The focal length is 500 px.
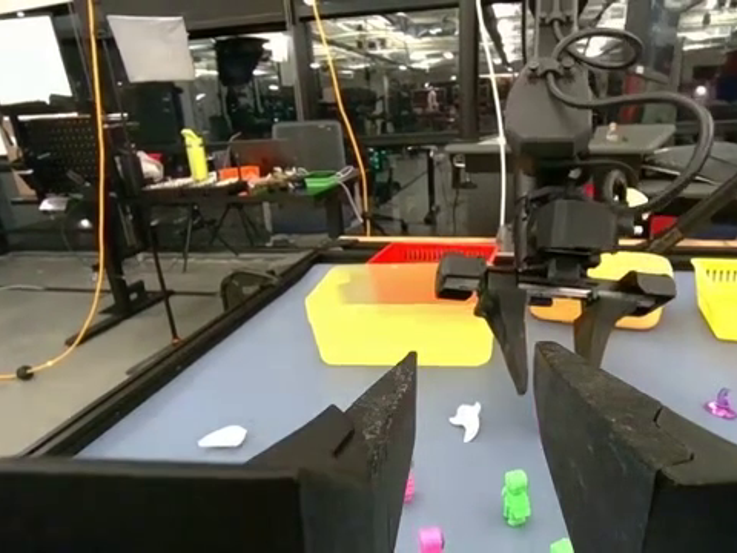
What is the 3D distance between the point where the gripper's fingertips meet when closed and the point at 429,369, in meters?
0.37

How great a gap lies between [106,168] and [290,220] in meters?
1.26

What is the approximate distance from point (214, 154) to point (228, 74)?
1.36 m

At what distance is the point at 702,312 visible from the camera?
528mm

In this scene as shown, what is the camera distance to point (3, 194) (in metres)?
4.11

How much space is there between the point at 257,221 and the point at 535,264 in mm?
3554

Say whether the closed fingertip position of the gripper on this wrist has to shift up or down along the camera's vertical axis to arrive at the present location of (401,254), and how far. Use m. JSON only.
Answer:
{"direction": "up", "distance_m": 0.051}

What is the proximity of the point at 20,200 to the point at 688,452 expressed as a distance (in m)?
2.97

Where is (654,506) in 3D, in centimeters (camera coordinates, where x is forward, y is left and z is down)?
(5.6, -3.5, 2.8)

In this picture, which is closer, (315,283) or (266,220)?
(315,283)

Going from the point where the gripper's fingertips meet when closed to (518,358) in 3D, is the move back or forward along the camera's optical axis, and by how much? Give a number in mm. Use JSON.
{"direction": "forward", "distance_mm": 247}

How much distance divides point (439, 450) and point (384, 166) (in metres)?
3.41

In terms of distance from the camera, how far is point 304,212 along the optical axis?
10.705 feet

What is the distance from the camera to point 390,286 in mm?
581

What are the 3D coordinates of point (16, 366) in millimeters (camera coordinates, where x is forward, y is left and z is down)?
(2492, 1647, 424)

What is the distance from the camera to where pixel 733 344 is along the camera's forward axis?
45.7 cm

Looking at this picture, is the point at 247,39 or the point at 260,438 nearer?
the point at 260,438

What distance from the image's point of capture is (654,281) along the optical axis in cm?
35.5

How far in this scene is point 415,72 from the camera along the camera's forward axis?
11.249ft

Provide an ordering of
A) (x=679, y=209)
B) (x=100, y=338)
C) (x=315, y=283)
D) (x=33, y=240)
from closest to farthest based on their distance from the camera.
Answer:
(x=315, y=283) < (x=679, y=209) < (x=100, y=338) < (x=33, y=240)

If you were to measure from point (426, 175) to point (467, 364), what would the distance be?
10.665 feet

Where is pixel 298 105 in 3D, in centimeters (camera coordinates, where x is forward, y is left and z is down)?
(357.8, 48.2, -120.7)

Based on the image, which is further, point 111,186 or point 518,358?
point 111,186

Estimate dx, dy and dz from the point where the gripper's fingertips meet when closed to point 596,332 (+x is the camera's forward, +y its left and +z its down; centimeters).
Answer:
(24.8, -14.9, 2.2)

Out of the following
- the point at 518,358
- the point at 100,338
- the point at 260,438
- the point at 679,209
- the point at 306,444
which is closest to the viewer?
the point at 306,444

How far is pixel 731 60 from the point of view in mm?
2864

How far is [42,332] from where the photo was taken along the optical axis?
2883 millimetres
